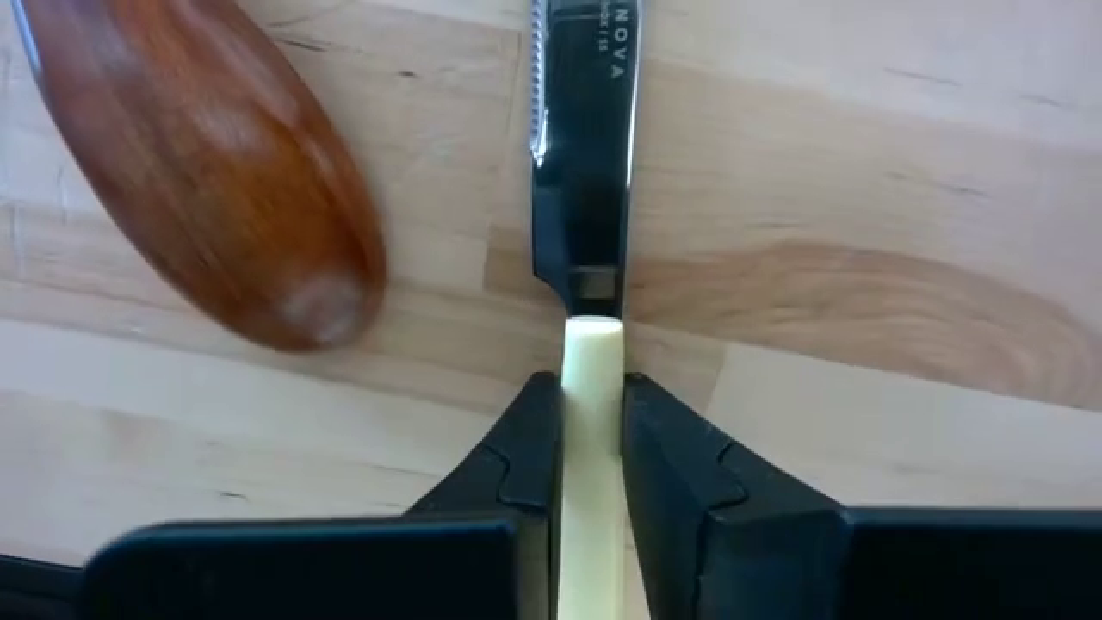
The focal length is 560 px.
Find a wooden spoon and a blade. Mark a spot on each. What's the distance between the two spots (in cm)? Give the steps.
Wooden spoon: pixel (147, 93), depth ≈ 6.5 cm
Blade: pixel (594, 45), depth ≈ 6.6 cm
Gap in the image plane ≈ 5.3 cm
Depth gap = 6.6 - 6.5 = 0.1 cm
Straight-line distance = √(gap in the image plane² + depth gap²) = √(5.3² + 0.1²) = 5.3 cm
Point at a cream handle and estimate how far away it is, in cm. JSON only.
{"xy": [591, 522], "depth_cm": 8.4}
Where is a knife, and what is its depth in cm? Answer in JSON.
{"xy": [579, 188], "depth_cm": 7.1}
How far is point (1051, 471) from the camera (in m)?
0.093
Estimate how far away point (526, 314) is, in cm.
8.0
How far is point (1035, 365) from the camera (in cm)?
8.6
